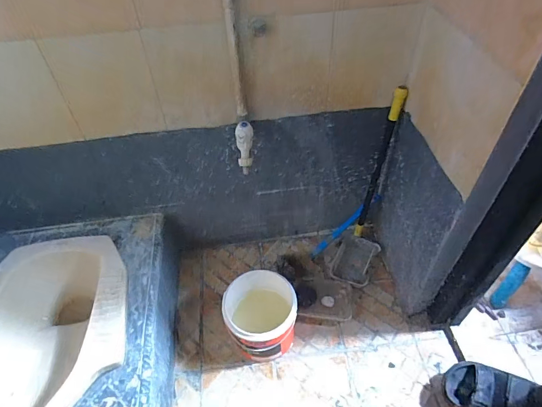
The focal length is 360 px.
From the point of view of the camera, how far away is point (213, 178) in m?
1.01

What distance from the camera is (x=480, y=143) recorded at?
2.071 feet

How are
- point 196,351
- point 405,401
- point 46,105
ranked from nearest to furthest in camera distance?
point 46,105 → point 405,401 → point 196,351

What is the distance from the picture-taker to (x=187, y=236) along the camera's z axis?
1172 millimetres

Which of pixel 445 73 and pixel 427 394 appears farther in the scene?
pixel 427 394

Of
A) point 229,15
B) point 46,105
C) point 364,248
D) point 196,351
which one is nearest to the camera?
point 229,15

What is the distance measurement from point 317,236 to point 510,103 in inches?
30.16

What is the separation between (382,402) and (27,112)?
1.07m

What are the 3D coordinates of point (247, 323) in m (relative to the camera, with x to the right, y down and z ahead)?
(-0.061, 0.311, 0.939)

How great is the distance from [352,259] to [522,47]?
0.76m

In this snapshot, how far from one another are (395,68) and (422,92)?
0.09 m

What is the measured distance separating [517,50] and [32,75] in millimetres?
870

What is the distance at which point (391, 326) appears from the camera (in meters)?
1.01

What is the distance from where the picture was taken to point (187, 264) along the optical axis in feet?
3.76

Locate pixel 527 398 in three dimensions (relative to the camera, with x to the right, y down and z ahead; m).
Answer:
(0.545, 0.414, 0.768)

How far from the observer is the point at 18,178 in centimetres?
92.3

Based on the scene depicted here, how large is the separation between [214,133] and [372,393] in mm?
767

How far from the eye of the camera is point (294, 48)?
2.463 feet

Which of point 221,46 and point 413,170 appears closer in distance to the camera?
point 221,46

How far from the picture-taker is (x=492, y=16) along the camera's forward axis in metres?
0.56

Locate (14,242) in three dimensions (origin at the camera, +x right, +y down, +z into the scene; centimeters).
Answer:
(-73.6, 11.2, 103.7)

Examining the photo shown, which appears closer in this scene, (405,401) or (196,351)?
(405,401)

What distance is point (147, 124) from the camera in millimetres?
862
